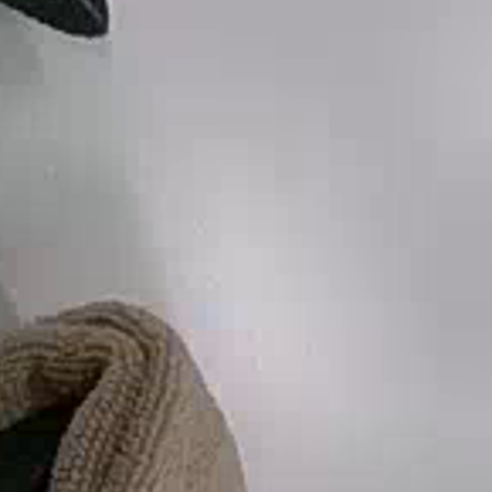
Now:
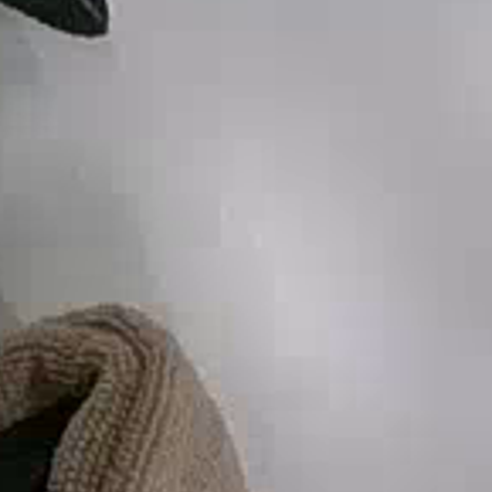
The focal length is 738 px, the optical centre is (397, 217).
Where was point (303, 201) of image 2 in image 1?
[285, 221]
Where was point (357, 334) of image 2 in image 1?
[337, 357]
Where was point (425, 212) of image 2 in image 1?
[409, 234]
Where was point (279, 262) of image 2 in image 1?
[259, 283]
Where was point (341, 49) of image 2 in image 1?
[327, 68]
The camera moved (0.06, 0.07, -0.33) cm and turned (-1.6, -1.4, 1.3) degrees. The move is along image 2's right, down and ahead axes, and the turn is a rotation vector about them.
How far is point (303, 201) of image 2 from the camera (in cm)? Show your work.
Same point in image 1: (285, 221)
Lens distortion: small
With the camera's turn undone = (285, 221) rotated by (1.6, 1.4, -1.3) degrees = (303, 203)
Shift in y = 203 − 201 = 2 px, too small to triangulate
Depth by eye ≈ 26.1 cm
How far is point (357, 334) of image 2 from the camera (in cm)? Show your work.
Same point in image 1: (337, 357)
Lens distortion: small
With the camera's turn undone = (337, 357) rotated by (1.6, 1.4, -1.3) degrees = (358, 337)
Shift in y = 337 − 334 = 3 px, too small to triangulate
Depth by eye ≈ 29.7 cm
